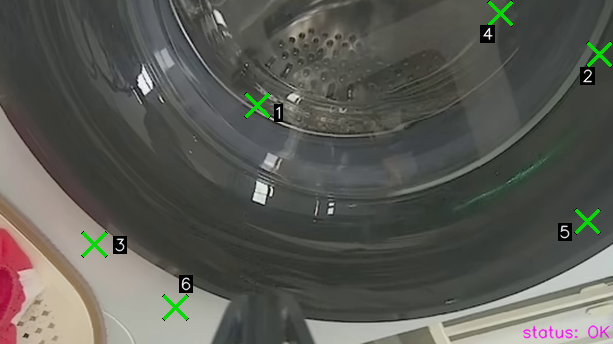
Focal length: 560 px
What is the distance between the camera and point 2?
Approximately 34.7 centimetres.
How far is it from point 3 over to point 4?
Approximately 36.0 centimetres.
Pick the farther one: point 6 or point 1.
Point 6.
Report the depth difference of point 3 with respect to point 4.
Approximately 9.8 centimetres.
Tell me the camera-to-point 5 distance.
Approximately 37.2 centimetres.
